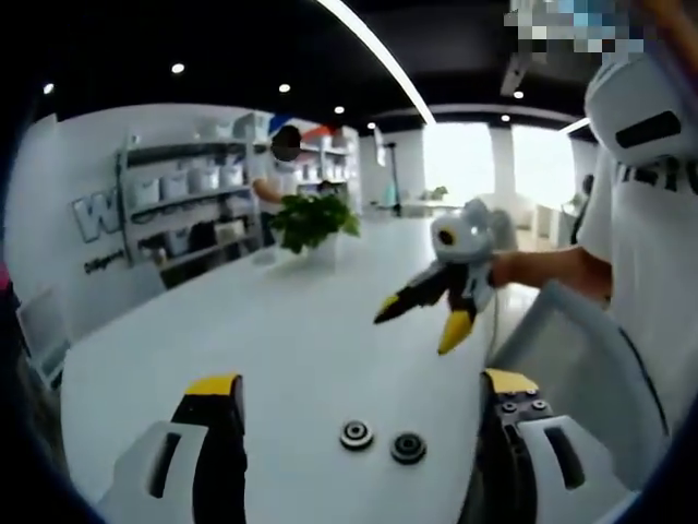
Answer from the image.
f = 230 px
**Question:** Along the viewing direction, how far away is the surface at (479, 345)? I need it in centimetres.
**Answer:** 39.3 centimetres

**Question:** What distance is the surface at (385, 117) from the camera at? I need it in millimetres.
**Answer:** 4424 millimetres

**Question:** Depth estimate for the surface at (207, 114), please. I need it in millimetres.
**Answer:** 1960 millimetres

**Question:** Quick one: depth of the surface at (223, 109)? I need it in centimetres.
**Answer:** 212.4 centimetres

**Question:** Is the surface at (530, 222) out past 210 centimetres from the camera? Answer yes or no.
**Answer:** yes

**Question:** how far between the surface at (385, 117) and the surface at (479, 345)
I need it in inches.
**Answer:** 212.4 inches

